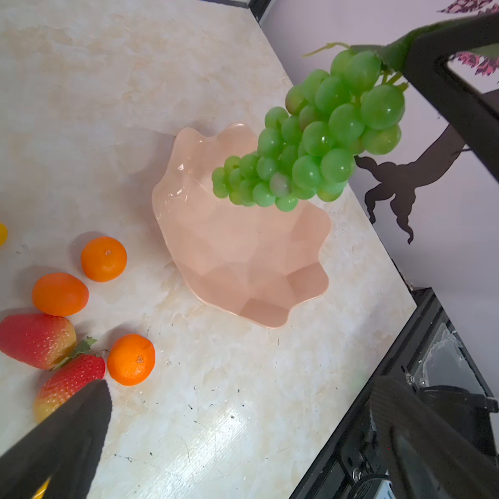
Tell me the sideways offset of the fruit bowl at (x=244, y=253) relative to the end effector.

Best guess: 11 millimeters to the right.

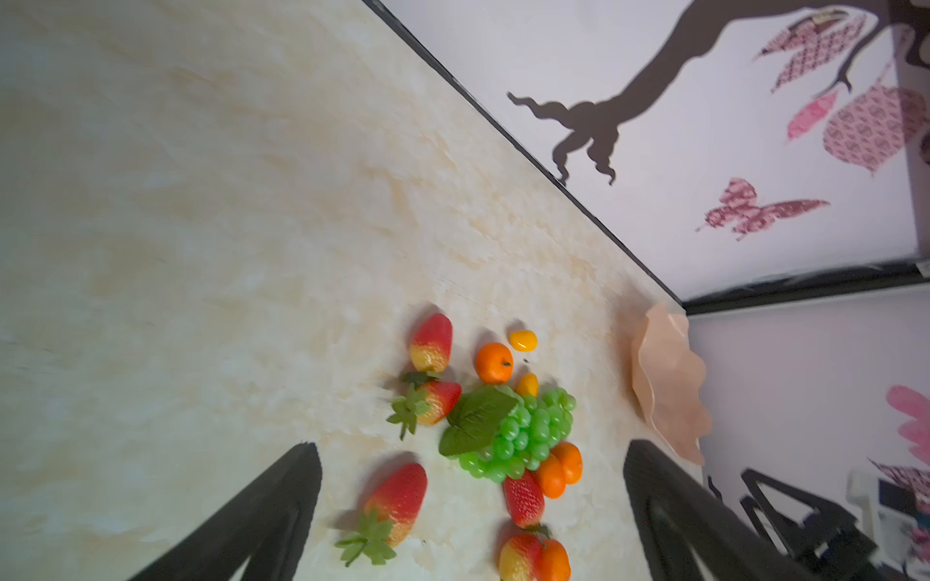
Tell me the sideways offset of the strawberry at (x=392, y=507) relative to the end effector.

Best guess: 55 millimeters to the left.

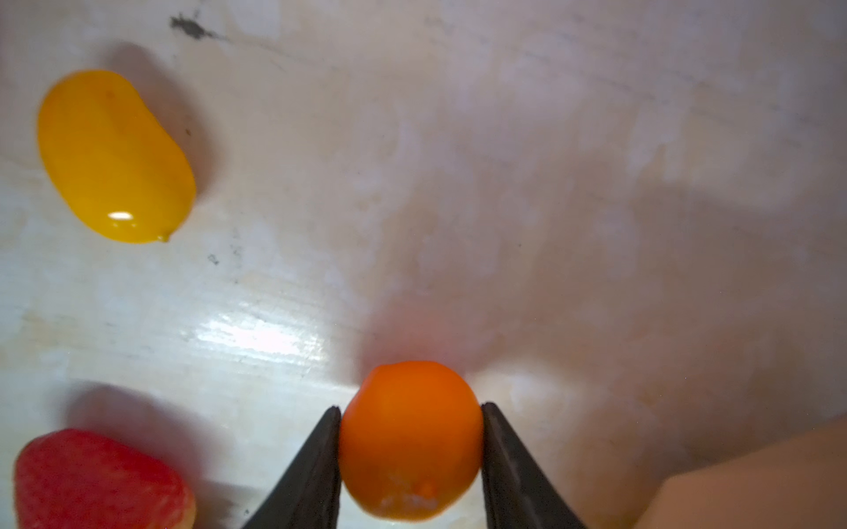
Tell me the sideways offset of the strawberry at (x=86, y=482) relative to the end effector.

Best guess: 98 millimeters to the left.

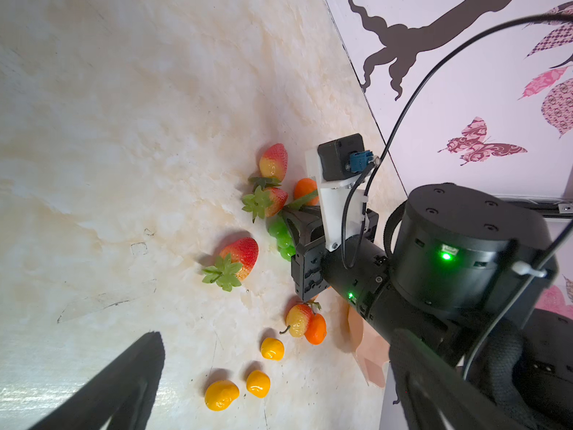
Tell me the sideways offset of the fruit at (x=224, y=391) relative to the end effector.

Best guess: 52 millimeters to the left.

